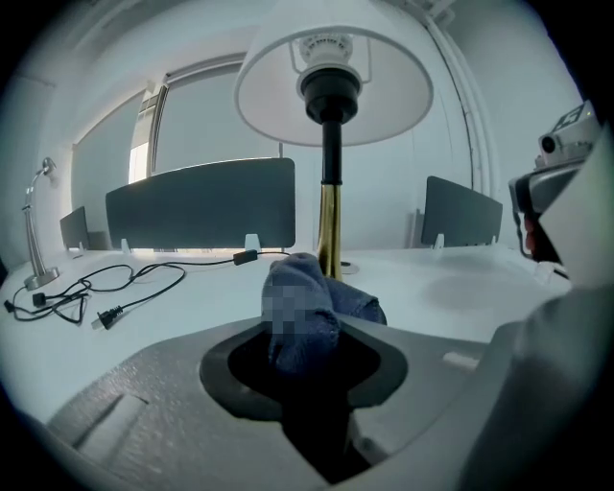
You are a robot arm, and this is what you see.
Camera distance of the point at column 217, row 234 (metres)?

0.369 m.

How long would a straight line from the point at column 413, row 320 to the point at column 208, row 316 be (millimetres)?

268 mm.

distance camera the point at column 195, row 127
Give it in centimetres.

49.1 cm.

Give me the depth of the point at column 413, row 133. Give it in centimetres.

44.9 cm.

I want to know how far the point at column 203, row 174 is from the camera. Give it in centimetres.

32.2 cm.

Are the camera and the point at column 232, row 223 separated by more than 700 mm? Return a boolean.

False

